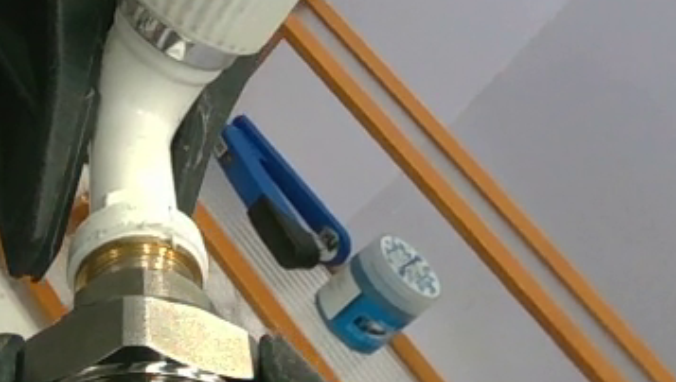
Prompt: in the picture how much farther away the spot at pixel (358,150) is than the spot at pixel (438,203)
A rough figure will do. Reply in plain English.
Response: Compared with the spot at pixel (438,203), the spot at pixel (358,150) is farther from the lens by 462mm.

Prompt: in the picture how much farther away the spot at pixel (502,218) is than the spot at pixel (101,157)
A rough figure will do. Reply in plain English.
Response: Compared with the spot at pixel (101,157), the spot at pixel (502,218) is farther from the lens by 457mm.

Prompt: in the picture how much farther away the spot at pixel (629,76) is than the spot at pixel (224,348)
A rough figure will do. Reply in plain English.
Response: Compared with the spot at pixel (224,348), the spot at pixel (629,76) is farther from the lens by 746mm.

Prompt: Give an estimate of the distance between the spot at pixel (673,129) and the spot at pixel (101,157). A rough figure will do. Reply in plain English.
Response: The distance of the spot at pixel (673,129) from the spot at pixel (101,157) is about 745mm.

Prompt: Depth estimate for the spot at pixel (673,129), please. A rough figure will do. Reply in plain English.
Response: Along the camera's viewing axis, the spot at pixel (673,129) is 824mm out.

Prompt: Using depth, how far is the spot at pixel (358,150) from the spot at pixel (502,218)? A rough figure will do. Reply in plain English.
Response: distance from the spot at pixel (358,150) to the spot at pixel (502,218) is roughly 411mm

Prompt: What's the length of the vector from the spot at pixel (224,348) to the spot at pixel (629,76)? A rough figure will do. Reply in plain English.
Response: distance from the spot at pixel (224,348) to the spot at pixel (629,76) is roughly 812mm

